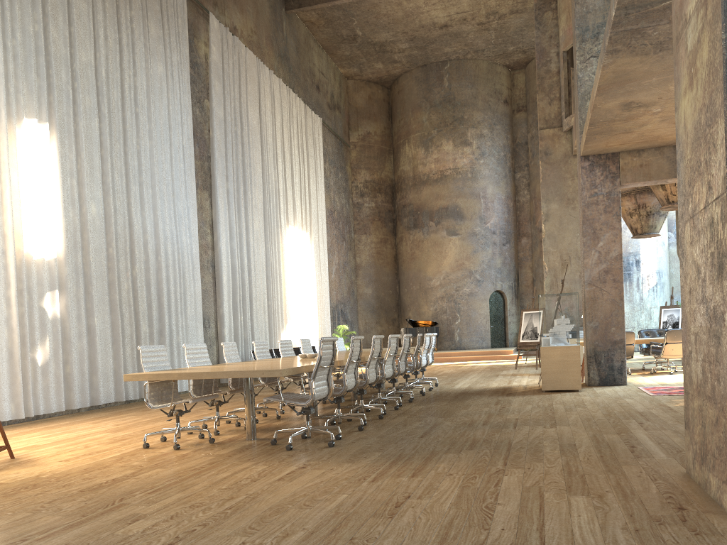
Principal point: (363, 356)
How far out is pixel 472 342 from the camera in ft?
80.1

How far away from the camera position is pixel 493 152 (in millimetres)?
24480

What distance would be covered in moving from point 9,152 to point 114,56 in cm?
336

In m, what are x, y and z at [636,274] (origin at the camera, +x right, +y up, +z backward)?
(9.99, 3.00, -22.84)

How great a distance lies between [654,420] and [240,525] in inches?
189

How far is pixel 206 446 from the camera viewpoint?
6178mm

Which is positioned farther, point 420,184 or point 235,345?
point 420,184

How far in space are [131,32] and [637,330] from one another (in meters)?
19.0

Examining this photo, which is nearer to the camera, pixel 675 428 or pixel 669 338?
pixel 675 428

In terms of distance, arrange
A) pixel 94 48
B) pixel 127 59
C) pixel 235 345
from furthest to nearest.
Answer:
pixel 127 59, pixel 94 48, pixel 235 345

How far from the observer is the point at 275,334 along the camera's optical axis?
17.2 m

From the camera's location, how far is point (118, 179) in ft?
36.3

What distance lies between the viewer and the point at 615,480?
4.05m

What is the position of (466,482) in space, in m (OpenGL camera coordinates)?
(0.69, -0.84, -4.18)

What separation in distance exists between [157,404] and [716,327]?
4.91 meters

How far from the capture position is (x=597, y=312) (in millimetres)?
10445

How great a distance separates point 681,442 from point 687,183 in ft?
7.73

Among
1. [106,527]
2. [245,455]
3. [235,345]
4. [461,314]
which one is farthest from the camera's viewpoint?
[461,314]

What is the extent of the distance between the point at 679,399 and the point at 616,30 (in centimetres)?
461

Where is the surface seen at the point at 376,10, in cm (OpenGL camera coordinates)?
(43, 1122, -2023)

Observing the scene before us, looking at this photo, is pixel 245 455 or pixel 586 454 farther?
pixel 245 455

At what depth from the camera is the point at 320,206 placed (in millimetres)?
21277

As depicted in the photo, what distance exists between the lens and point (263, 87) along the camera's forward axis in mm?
17075
